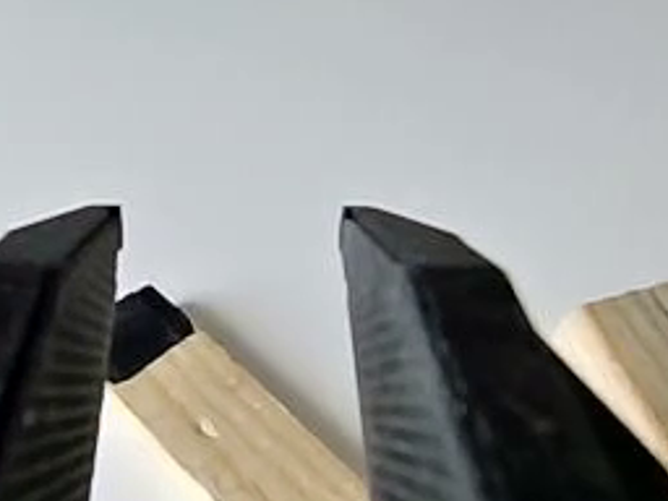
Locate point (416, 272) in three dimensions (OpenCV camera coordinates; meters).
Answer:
(0.007, 0.002, 0.076)

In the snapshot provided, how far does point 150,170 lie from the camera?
231mm

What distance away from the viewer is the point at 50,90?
0.846 ft

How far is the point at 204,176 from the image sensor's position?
231mm

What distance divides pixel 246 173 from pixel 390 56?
82 mm

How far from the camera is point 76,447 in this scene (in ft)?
0.239

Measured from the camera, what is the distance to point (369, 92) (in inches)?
10.47

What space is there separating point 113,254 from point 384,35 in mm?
220

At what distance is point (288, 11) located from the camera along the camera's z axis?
30.0cm

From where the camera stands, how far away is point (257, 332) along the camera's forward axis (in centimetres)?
19.2

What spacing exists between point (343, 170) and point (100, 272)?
0.158 meters

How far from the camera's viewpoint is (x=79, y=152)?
0.771 feet

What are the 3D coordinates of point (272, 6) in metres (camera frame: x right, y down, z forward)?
(-0.024, -0.096, 0.303)

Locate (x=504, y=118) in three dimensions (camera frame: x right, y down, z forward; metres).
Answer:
(0.054, -0.043, 0.259)

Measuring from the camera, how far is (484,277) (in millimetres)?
76
